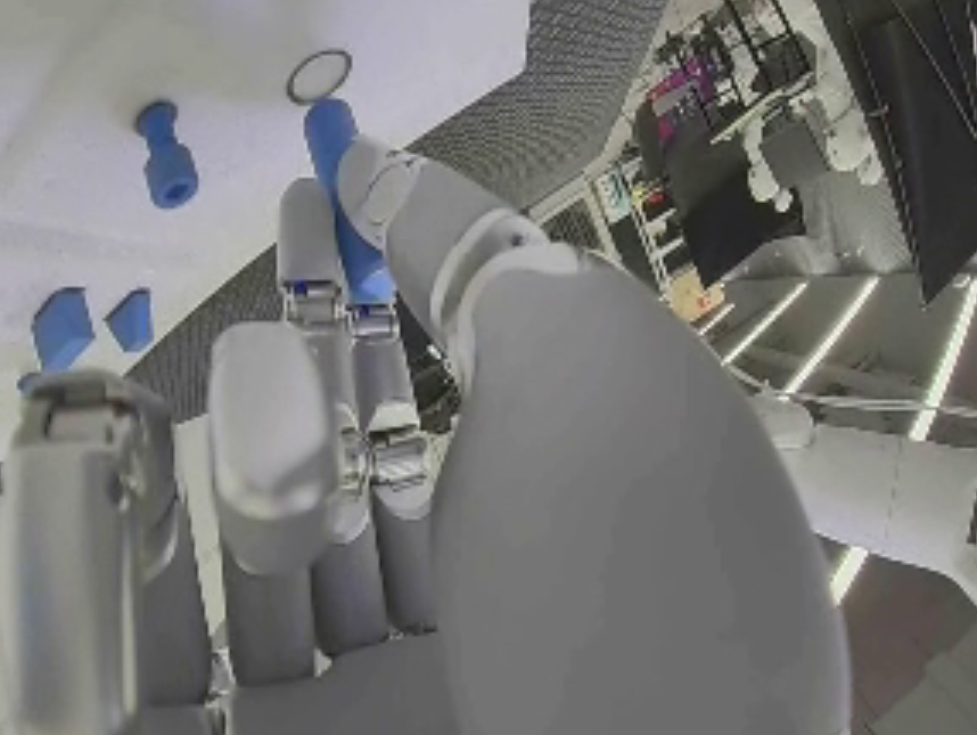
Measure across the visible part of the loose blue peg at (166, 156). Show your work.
Actual size: about 2.4 cm
Edge pixels: (153, 105), (179, 208)
Apparent size = sqrt((179 - 153)^2 + (208 - 105)^2) = 106 px
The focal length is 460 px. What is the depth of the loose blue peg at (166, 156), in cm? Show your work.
Distance from the camera = focal length * actual size / apparent size = 460 * 2.4 / 106 = 10.4 cm
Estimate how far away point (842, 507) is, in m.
0.329
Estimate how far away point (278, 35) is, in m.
0.107
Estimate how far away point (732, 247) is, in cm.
281.9
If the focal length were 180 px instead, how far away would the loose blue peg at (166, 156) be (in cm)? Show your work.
Distance from the camera = focal length * actual size / apparent size = 180 * 2.4 / 106 = 4.1 cm
